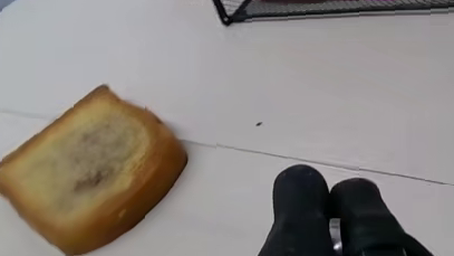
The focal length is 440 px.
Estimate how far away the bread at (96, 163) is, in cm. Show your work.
Real size ≈ 10.4 cm
Opposite edges: (33, 227), (148, 112)
Size in pixels = sqrt((148 - 33)^2 + (227 - 112)^2) = 163 px
Distance = focal length * real size / size in pixels = 440 * 10.4 / 163 = 28.1 cm
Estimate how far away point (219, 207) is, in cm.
25.6
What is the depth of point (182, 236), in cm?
24.9
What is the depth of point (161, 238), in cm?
25.2
